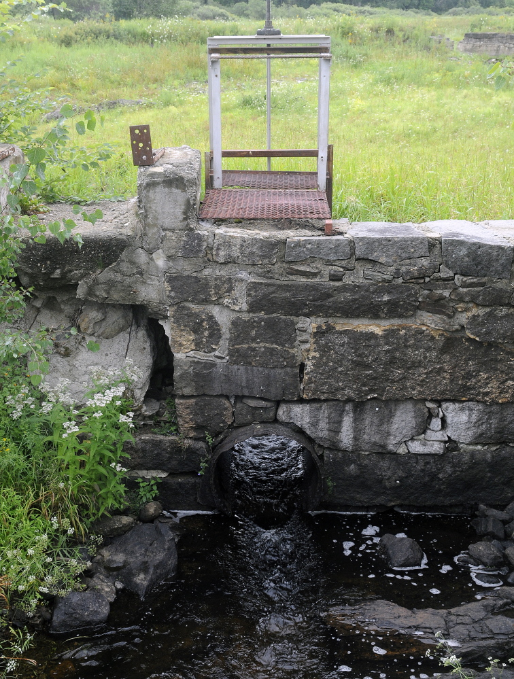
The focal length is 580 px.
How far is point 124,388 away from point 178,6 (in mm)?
20395

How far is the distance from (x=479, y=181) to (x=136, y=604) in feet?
15.7

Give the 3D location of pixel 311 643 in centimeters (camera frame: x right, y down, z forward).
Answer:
(33, 183, 346)

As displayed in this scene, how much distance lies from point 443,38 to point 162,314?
16.3 metres

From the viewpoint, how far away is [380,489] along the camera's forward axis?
14.9ft

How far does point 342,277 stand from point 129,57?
1016 cm

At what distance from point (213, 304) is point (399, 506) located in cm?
224

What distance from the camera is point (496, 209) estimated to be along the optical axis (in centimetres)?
512

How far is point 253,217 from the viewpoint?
4.18 m

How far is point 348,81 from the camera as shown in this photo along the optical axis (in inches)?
411

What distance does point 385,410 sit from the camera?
4301 mm

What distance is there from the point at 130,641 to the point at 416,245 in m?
3.09

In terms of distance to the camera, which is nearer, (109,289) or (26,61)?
(109,289)

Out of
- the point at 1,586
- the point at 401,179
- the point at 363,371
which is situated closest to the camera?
the point at 1,586

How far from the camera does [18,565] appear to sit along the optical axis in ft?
11.8

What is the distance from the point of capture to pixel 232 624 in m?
3.60

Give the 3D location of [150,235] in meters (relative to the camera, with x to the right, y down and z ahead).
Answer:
(-0.75, -0.73, 4.04)

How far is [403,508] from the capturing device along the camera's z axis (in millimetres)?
4672

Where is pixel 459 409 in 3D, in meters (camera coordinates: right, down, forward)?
(1.52, 0.52, 4.30)

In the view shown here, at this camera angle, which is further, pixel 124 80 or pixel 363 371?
pixel 124 80

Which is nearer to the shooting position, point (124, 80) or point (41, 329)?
point (41, 329)

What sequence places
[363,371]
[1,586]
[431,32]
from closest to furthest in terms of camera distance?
[1,586], [363,371], [431,32]

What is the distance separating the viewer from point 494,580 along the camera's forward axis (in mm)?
3947
